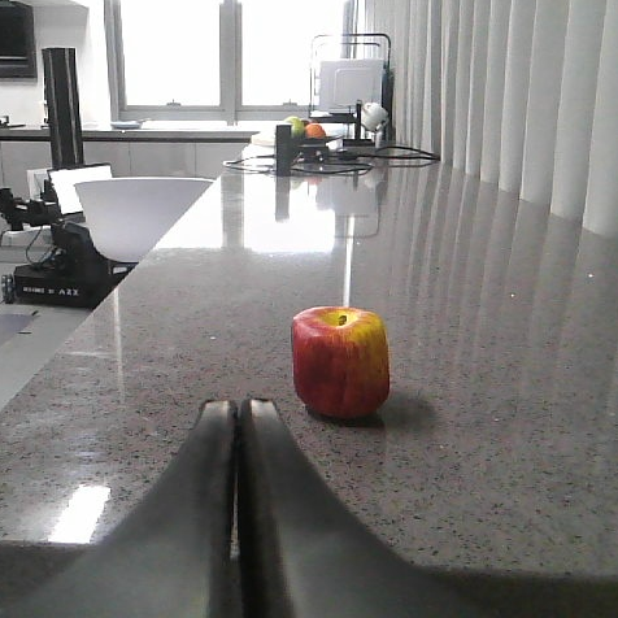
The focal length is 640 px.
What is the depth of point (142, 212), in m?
2.452
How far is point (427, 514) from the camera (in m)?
0.314
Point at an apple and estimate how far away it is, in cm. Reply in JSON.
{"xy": [340, 348], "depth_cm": 39.2}
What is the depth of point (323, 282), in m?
0.705
